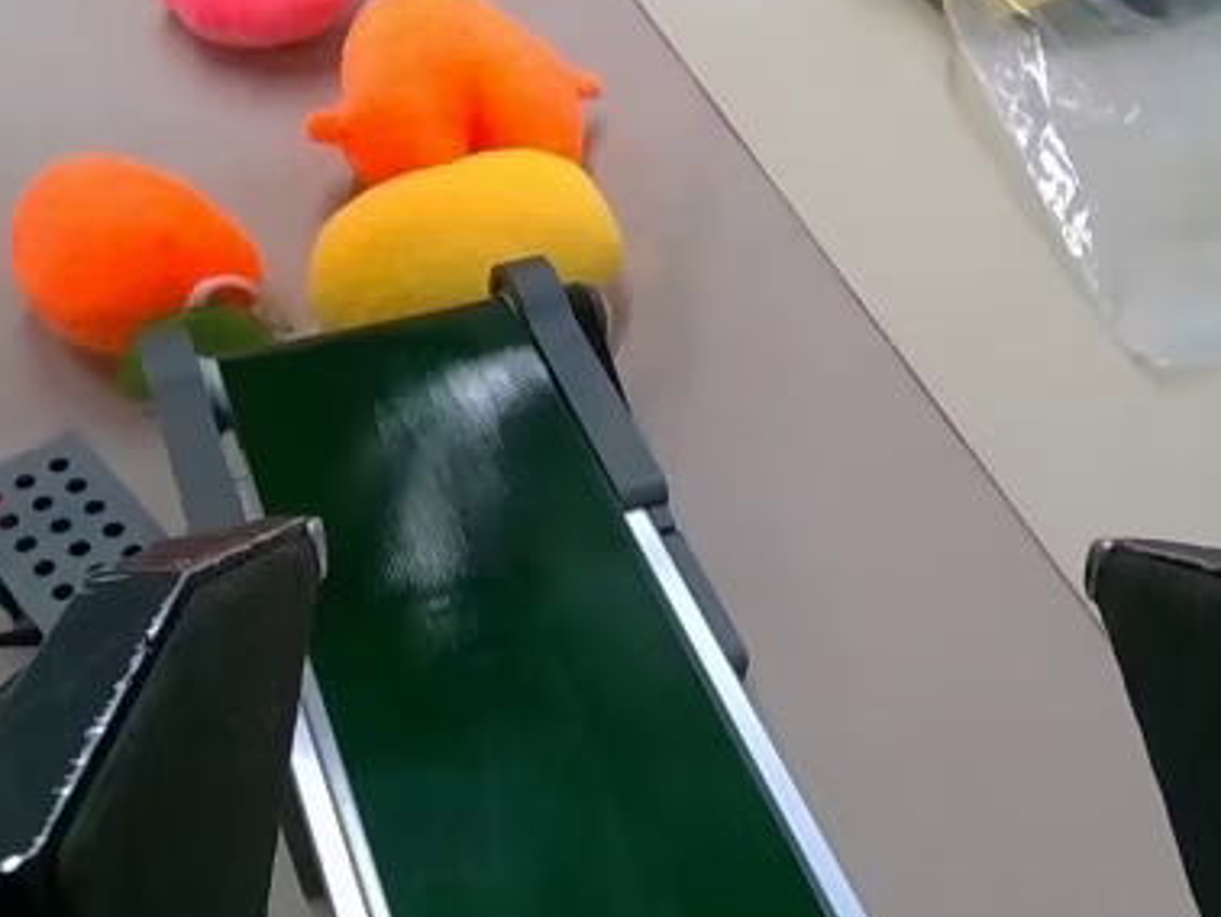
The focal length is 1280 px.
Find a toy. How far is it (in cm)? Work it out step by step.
Position in the image: (421, 240)
Endpoints: (311, 258), (607, 206)
Apparent size = sqrt((607 - 311)^2 + (258 - 206)^2) = 301 px
Actual size: about 9.4 cm
Depth = focal length * actual size / apparent size = 1280 * 9.4 / 301 = 40.0 cm
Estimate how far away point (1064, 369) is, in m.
0.43
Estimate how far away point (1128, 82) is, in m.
0.52
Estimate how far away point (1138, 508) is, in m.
0.39
